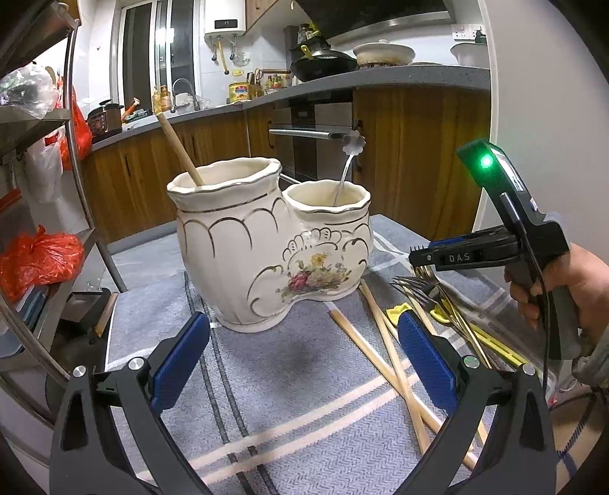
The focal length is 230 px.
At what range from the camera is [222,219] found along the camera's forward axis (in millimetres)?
135

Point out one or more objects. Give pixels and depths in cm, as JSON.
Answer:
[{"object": "grey cloth", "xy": [289, 400], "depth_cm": 14.2}, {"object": "ceramic holder", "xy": [267, 251], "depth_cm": 15.3}]

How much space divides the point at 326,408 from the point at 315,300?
111 mm

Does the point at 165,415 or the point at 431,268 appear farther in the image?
the point at 431,268

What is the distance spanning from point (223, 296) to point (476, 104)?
483 millimetres

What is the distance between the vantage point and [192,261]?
0.491 ft

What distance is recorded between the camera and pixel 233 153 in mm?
1435

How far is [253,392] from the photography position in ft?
0.485

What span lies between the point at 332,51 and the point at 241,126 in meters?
0.785

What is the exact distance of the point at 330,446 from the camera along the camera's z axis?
110mm

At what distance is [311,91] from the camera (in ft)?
2.131

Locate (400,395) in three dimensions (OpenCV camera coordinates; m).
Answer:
(0.072, 0.106, 0.136)

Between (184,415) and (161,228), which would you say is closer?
(184,415)

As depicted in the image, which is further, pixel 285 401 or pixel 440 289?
pixel 440 289

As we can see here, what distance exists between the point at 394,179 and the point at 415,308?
16.48 inches

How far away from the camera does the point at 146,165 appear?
3.845 feet

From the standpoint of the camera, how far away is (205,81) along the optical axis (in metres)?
1.498

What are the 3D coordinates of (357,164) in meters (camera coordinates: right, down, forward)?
(0.161, -0.247, 0.635)
